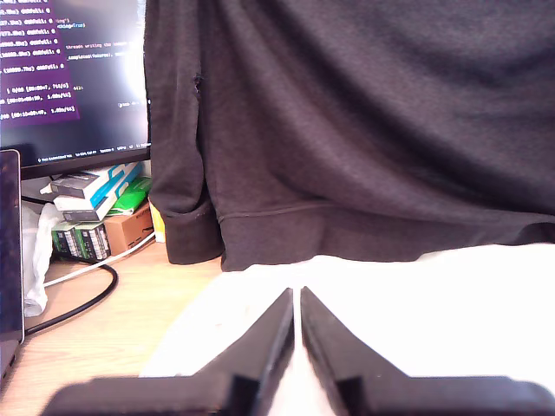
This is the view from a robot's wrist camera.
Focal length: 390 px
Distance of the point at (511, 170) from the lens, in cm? Estimated at 43.5 cm.
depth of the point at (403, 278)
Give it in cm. Close to 43.0 cm.
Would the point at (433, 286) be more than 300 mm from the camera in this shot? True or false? true
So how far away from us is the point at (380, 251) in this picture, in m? That's 0.464 m.
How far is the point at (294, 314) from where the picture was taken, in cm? The depth is 11.5 cm.
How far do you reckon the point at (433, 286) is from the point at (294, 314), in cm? I'd say 33.8 cm.
